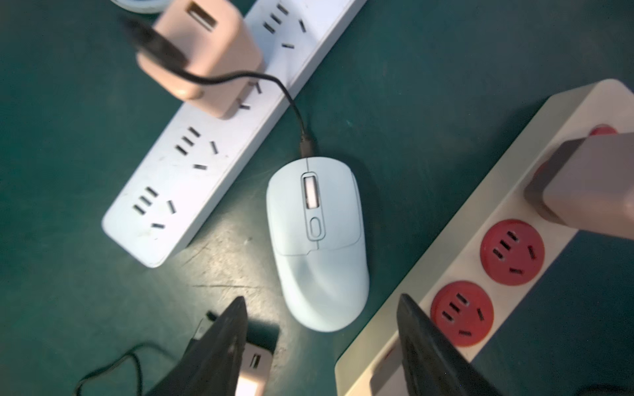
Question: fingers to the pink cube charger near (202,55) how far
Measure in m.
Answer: roughly 0.109 metres

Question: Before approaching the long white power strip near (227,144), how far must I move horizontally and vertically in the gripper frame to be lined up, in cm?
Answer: 5.5 centimetres left, then 5.0 centimetres up

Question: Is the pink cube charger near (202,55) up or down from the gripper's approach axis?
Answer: up

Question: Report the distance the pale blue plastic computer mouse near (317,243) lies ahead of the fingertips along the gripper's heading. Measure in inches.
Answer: roughly 1.7 inches

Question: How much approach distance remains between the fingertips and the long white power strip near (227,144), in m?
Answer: roughly 0.068 metres

